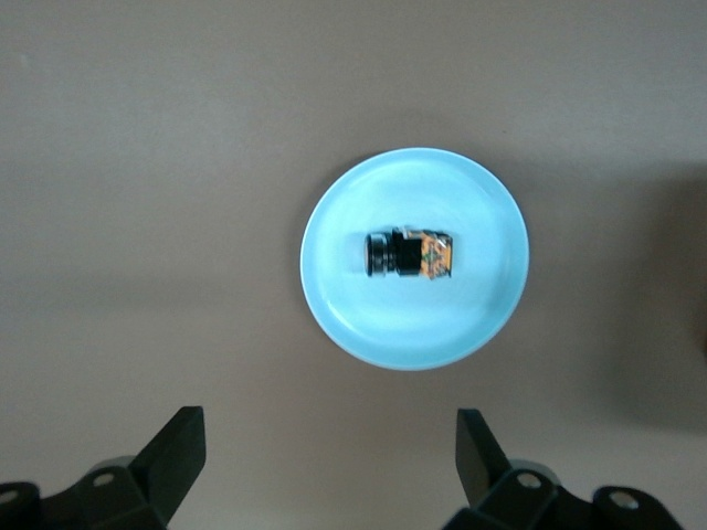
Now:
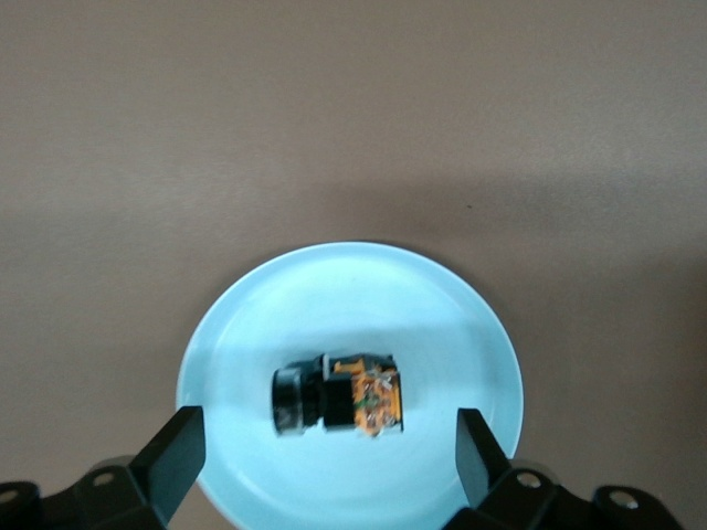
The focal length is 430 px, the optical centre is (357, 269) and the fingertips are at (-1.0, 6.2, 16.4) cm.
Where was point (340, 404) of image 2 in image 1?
[413, 255]
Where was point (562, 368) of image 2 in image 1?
[555, 249]
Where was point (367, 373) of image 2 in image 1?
[430, 237]
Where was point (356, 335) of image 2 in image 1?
[420, 215]
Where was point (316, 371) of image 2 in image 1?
[399, 233]
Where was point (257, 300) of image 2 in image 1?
[355, 188]
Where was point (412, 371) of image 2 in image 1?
[457, 242]
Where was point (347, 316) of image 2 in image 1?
[415, 201]
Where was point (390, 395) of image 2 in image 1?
[444, 252]
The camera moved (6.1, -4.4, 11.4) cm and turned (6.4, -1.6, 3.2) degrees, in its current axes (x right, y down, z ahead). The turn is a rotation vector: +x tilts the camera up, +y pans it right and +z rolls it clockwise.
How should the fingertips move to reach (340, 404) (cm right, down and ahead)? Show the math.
Match in image 1: (413, 255)
Lens distortion: small
With the camera's turn undone = (413, 255) rotated by (-6.4, 1.6, -3.2) degrees = (426, 300)
Shift in y = 300 - 404 = -104 px
Pixels from centre = 300 - 269 = 31 px
Depth = (focal length * move down - pixels from centre * move ahead) / shift = (430 * (-4.4) - 31 * 11.4) / (-104) = (-1892 - 353.4) / (-104) = -2245.4 / (-104) = 21.6 cm
Right of the camera = (x - centre x) * depth / focal length = (340 - 357) * 21.6 / 430 = -0.9 cm
Down from the camera = (y - centre y) * depth / focal length = (404 - 269) * 21.6 / 430 = 6.8 cm
Offset = (right, down, depth) - fingertips = (-0.9, 6.8, 21.6) - (-1.0, 6.2, 16.4) = (0.1, 0.6, 5.2) cm
Would the fingertips close on that exact spot? no
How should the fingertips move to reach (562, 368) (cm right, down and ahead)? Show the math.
Match in image 1: (555, 249)
Lens distortion: small
With the camera's turn undone = (555, 249) rotated by (-6.4, 1.6, -3.2) degrees = (570, 286)
Shift in y = 286 - 368 = -82 px
Pixels from centre = 286 - 269 = 17 px
Depth = (focal length * move down - pixels from centre * move ahead) / shift = (430 * (-4.4) - 17 * 11.4) / (-82) = (-1892 - 193.8) / (-82) = -2085.8 / (-82) = 25.4 cm
Right of the camera ~ 12.3 cm
Down from the camera ~ 5.9 cm
Offset = (right, down, depth) - fingertips = (12.3, 5.9, 25.4) - (-1.0, 6.2, 16.4) = (13.3, -0.3, 9.0) cm
Would the fingertips close on that exact spot? no
